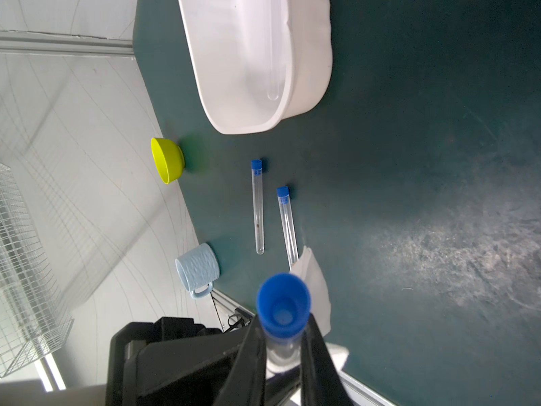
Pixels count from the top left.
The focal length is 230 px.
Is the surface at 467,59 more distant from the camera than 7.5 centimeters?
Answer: yes
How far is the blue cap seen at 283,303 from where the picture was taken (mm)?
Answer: about 73 millimeters
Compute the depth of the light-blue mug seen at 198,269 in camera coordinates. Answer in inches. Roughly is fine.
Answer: about 23 inches
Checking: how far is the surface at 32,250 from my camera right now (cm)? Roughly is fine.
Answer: about 55 centimeters
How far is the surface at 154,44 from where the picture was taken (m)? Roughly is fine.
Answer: about 0.53 meters
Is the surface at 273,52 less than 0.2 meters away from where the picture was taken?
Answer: no
